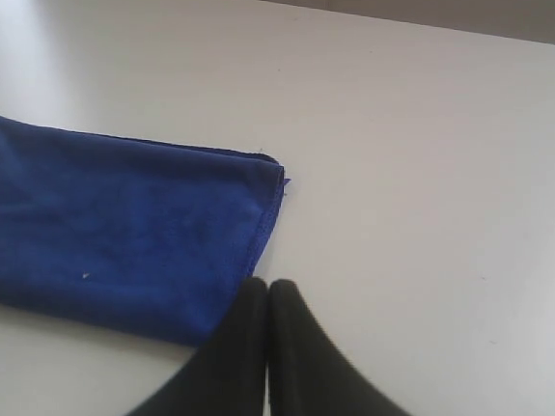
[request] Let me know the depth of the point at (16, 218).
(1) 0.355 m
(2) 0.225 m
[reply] (1)
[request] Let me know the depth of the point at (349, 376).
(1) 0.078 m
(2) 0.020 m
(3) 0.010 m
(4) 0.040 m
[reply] (1)
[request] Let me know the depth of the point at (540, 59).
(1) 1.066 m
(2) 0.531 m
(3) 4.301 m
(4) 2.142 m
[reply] (2)
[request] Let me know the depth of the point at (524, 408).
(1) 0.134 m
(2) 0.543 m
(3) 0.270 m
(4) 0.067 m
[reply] (3)
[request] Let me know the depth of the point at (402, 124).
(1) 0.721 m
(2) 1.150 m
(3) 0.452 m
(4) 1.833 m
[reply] (3)
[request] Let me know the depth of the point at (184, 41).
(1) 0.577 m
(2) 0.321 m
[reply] (1)
